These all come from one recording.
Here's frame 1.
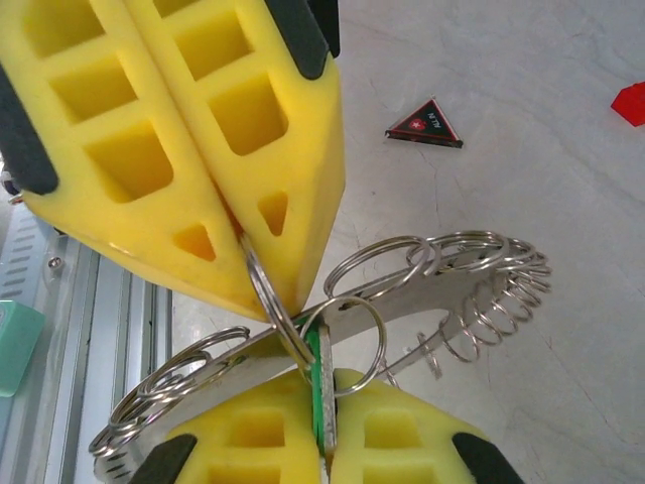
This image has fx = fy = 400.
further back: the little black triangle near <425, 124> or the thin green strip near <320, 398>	The little black triangle.
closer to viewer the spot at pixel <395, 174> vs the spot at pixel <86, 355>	The spot at pixel <86, 355>.
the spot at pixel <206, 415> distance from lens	3 inches.
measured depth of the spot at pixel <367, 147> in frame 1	14 inches.
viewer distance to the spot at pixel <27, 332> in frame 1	11 inches.
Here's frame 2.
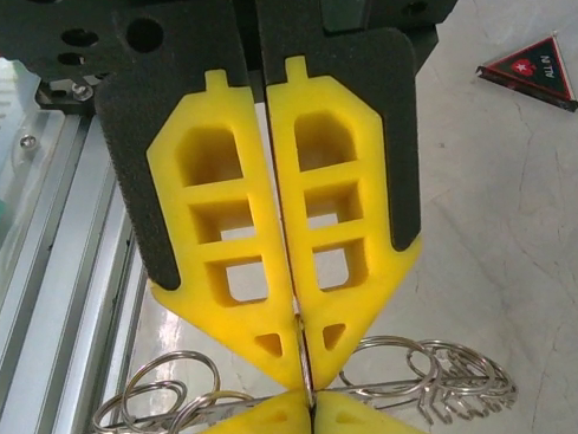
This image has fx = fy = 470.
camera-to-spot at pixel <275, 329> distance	4 inches.
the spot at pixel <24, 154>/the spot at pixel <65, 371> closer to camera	The spot at pixel <65, 371>.
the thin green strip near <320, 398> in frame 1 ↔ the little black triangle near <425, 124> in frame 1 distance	13 inches.
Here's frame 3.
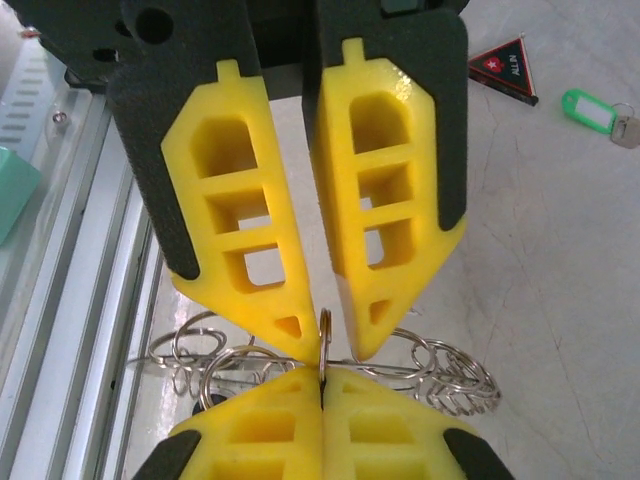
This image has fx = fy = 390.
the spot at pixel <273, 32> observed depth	3 inches.
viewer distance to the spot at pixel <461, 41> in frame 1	17 inches.
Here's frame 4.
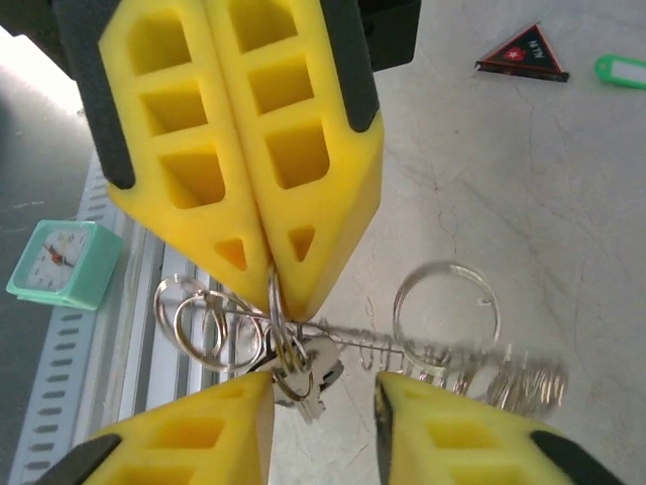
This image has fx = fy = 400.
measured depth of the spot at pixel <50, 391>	11 inches.
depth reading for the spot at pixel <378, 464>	9 inches.
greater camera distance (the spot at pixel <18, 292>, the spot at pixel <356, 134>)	The spot at pixel <18, 292>.
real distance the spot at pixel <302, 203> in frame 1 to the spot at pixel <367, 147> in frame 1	13 inches.
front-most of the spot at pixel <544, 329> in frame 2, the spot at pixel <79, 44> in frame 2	The spot at pixel <79, 44> in frame 2.
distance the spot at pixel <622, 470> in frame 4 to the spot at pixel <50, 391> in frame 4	14 inches.
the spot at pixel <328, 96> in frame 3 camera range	3 inches.
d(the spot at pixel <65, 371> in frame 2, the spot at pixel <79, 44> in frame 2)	8 inches.
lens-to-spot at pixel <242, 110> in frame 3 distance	3 inches.
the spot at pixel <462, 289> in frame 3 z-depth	10 inches.
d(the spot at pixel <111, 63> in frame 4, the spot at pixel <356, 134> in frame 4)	2 inches.
